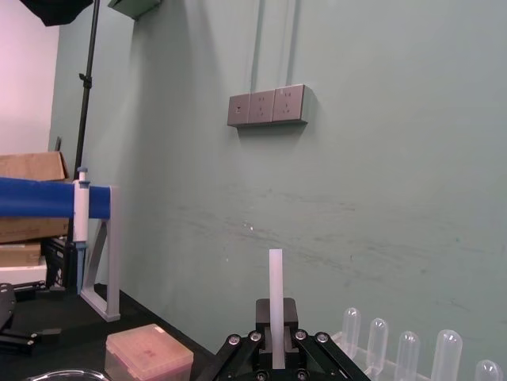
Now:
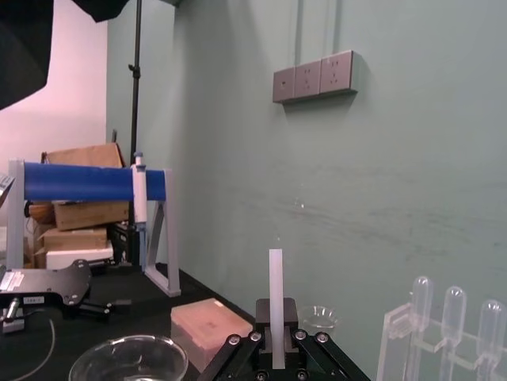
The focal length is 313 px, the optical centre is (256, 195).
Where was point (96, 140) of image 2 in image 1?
[36, 147]
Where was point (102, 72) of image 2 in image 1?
[50, 76]
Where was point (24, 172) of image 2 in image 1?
out of view
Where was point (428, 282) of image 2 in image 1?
[357, 314]
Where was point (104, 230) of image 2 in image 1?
[37, 245]
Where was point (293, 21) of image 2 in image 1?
[251, 50]
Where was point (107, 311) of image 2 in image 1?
[31, 342]
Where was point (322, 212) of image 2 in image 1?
[270, 235]
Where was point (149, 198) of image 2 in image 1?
[91, 216]
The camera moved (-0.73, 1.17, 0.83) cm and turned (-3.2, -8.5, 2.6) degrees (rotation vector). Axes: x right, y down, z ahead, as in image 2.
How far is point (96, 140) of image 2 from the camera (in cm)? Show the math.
Match in image 1: (36, 147)
Lens distortion: small
Without the rotation = (36, 147) rotated by (3.2, 8.5, -2.6) degrees = (96, 142)
Shift in y = 142 - 140 = 2 px, too small to triangulate
Estimated depth: about 253.3 cm
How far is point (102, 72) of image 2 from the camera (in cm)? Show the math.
Match in image 1: (50, 76)
Lens distortion: small
Without the rotation = (50, 76) rotated by (3.2, 8.5, -2.6) degrees = (103, 74)
Shift in y = 74 - 72 = 2 px, too small to triangulate
Estimated depth: about 248.7 cm
